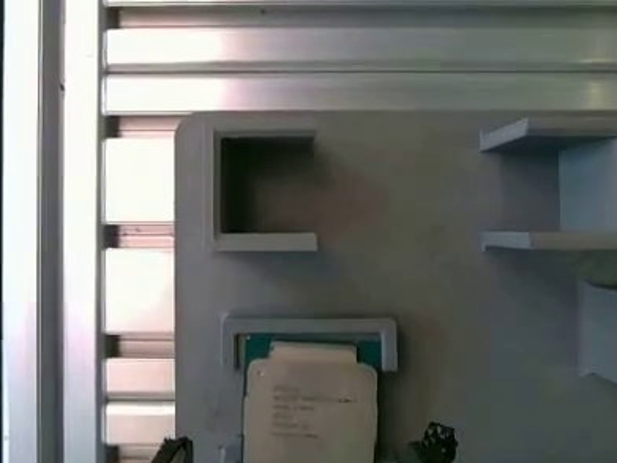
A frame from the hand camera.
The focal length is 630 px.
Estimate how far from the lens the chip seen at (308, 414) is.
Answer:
Roughly 20.6 cm from the viewpoint.
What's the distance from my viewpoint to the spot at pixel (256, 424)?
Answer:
The depth is 20.5 cm.
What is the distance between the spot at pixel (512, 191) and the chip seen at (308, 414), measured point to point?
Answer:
It comes to 10.4 cm.
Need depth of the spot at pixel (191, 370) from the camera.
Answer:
Estimated at 21.8 cm.
